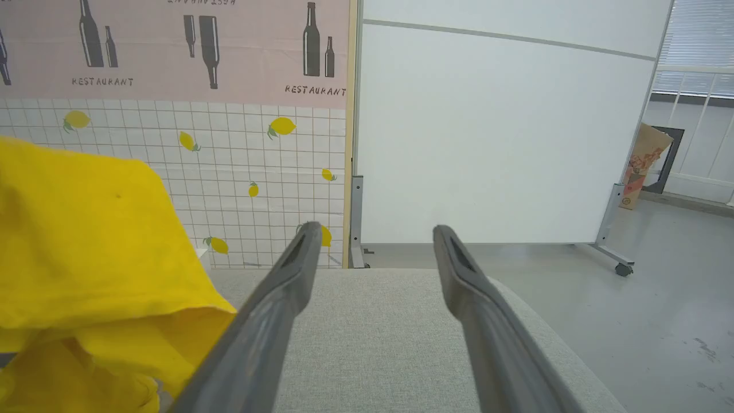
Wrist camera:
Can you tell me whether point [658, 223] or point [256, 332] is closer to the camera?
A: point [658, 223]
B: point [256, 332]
B
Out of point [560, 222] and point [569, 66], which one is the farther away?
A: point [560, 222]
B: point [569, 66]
A
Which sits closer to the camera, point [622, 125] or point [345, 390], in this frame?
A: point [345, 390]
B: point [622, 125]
A
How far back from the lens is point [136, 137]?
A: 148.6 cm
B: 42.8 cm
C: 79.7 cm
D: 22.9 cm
C
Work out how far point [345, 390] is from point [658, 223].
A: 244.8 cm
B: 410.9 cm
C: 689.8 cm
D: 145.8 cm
A
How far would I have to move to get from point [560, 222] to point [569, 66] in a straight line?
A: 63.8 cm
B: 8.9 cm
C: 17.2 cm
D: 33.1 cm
A
